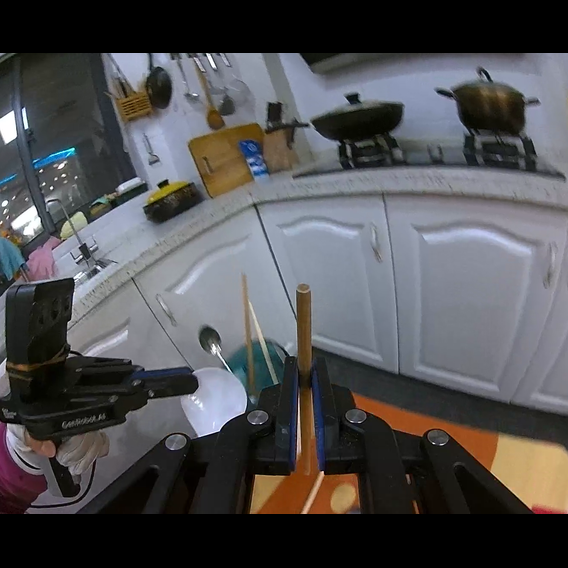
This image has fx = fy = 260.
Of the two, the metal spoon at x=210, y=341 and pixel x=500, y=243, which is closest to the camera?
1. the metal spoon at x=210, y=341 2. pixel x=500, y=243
1.
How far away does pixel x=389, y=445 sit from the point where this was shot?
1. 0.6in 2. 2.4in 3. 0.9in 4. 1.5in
2.
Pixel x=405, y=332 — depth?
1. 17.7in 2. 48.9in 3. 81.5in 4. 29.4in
4.
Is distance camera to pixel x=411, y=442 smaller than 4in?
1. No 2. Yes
2.
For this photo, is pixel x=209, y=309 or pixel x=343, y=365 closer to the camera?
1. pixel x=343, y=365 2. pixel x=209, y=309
2.
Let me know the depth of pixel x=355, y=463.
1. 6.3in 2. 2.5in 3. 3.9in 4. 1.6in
2.
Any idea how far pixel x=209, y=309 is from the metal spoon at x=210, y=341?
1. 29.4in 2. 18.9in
2.
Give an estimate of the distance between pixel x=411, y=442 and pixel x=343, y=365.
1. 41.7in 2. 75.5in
1.
